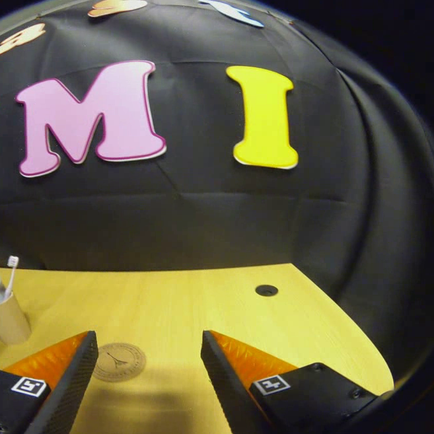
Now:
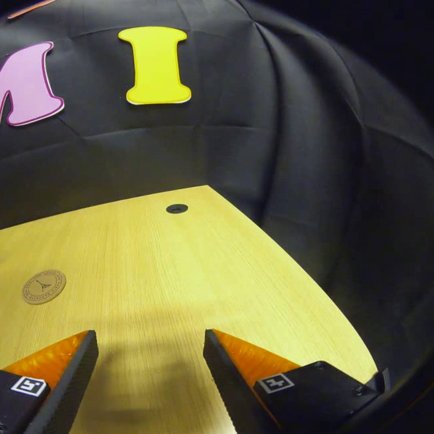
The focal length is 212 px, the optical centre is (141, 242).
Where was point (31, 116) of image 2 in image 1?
[126, 153]
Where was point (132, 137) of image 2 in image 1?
[235, 201]
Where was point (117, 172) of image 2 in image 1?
[210, 238]
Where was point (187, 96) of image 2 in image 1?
[294, 162]
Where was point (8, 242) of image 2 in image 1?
[68, 290]
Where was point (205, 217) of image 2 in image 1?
[300, 304]
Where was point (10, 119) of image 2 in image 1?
[101, 150]
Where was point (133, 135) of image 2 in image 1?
[236, 199]
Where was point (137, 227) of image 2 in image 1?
[229, 308]
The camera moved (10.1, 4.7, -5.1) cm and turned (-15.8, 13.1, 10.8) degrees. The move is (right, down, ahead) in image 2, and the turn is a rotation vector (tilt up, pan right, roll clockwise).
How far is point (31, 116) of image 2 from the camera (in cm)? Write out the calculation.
Same point in image 1: (126, 153)
Lens distortion: too large to triangulate
Depth by eye ≈ 38.5 cm
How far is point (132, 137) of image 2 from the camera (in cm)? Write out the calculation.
Same point in image 1: (235, 201)
Lens distortion: too large to triangulate
Depth by eye ≈ 47.9 cm
